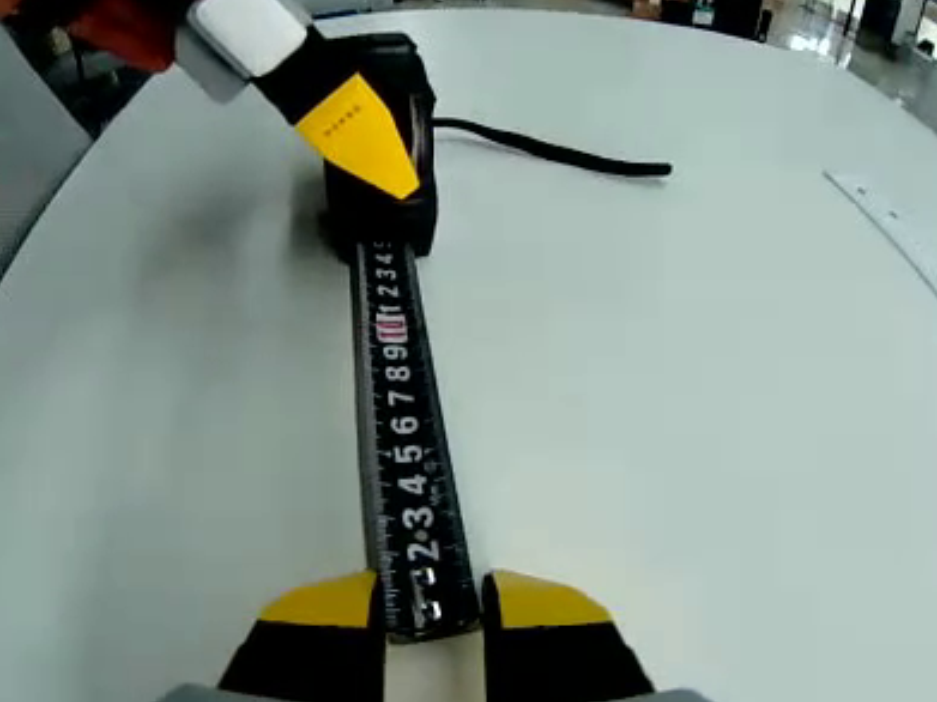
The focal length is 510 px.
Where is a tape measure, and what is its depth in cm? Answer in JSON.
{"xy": [415, 535], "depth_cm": 11.7}
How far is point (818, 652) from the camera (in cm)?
10.2
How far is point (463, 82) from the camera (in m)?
0.370
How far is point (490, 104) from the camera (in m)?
0.338
